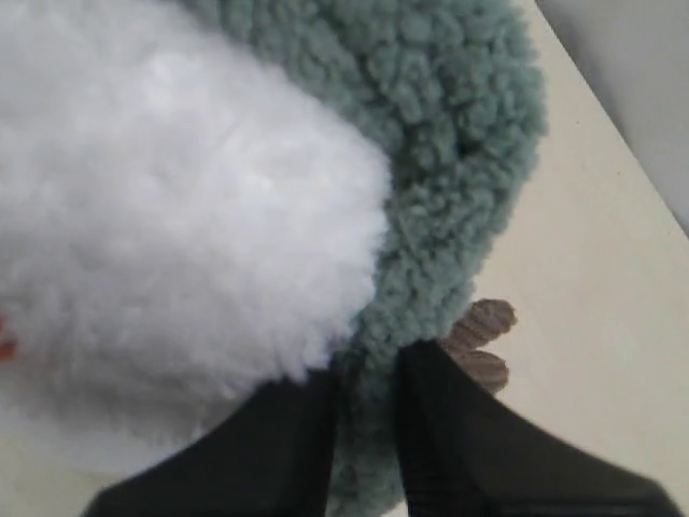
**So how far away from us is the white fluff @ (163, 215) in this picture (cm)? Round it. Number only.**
10

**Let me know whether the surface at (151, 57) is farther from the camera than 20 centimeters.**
Nope

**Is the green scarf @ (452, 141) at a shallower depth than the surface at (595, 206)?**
Yep

